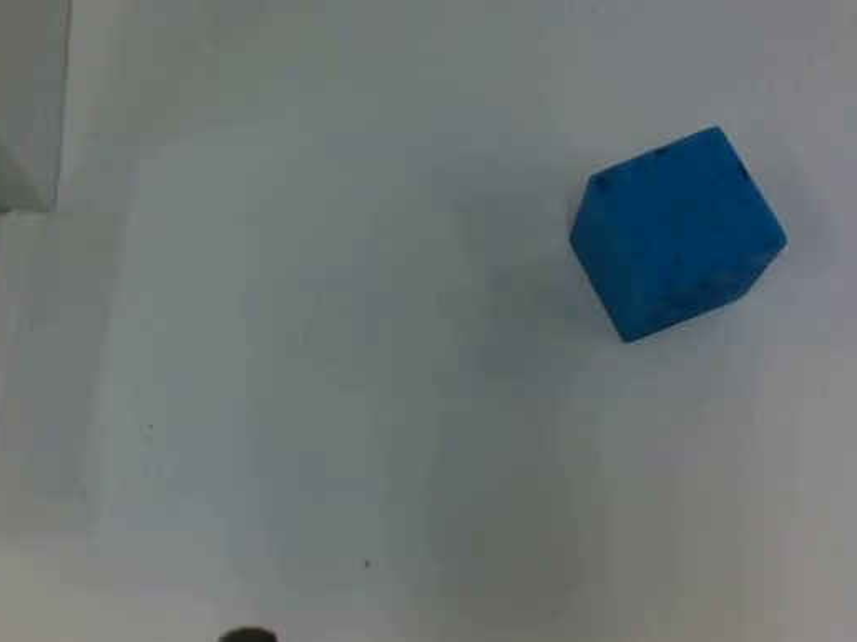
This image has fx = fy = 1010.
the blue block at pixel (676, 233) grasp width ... 6.8 centimetres
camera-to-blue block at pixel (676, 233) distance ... 34.6 centimetres
